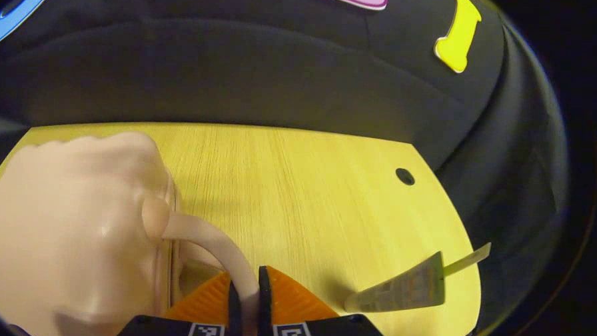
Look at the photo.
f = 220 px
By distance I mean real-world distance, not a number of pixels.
Input: Find the distance between the spot at pixel column 344, row 289 and the spot at pixel column 117, row 127.
Output: 47.1 centimetres.
Input: Kindly provide the distance between the spot at pixel column 109, row 131 and the spot at pixel column 123, row 166.
Output: 25.7 centimetres.
Input: Quick one: depth of the spot at pixel column 109, row 131?
Output: 27.1 centimetres.
